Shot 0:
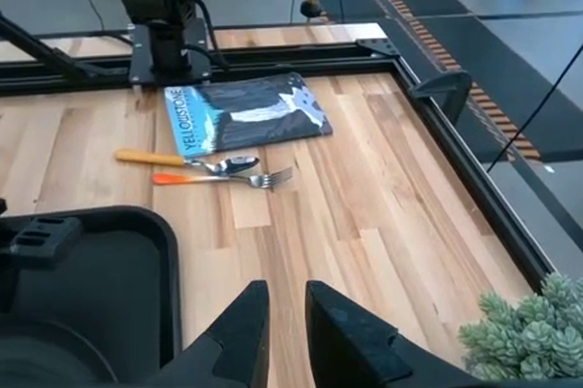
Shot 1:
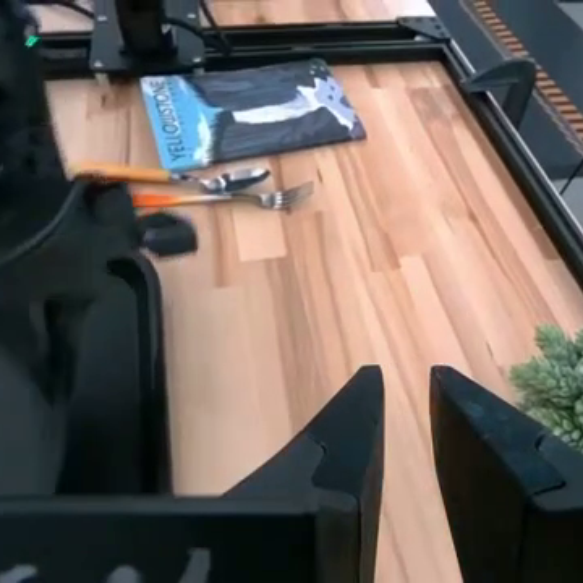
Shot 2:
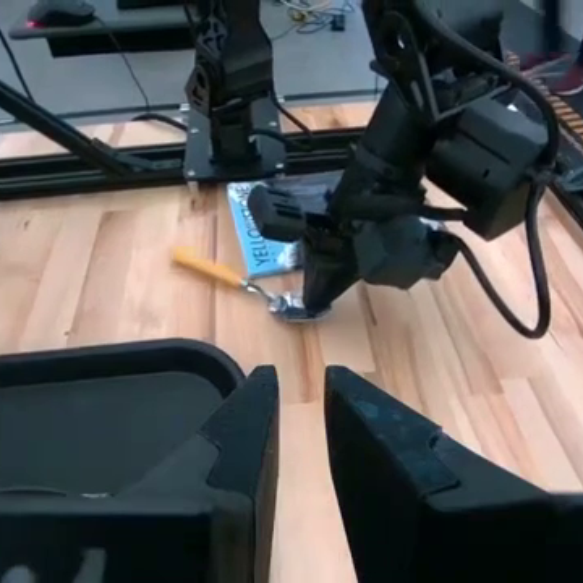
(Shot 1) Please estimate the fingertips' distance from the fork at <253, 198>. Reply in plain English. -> Distance from the fingertips to the fork at <253, 198>: 17 in.
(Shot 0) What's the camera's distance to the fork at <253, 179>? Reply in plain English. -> Looking through the camera, the fork at <253, 179> is about 21 in away.
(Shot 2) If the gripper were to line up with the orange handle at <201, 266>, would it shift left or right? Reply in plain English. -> For alignment with the orange handle at <201, 266>, the direction of travel is left.
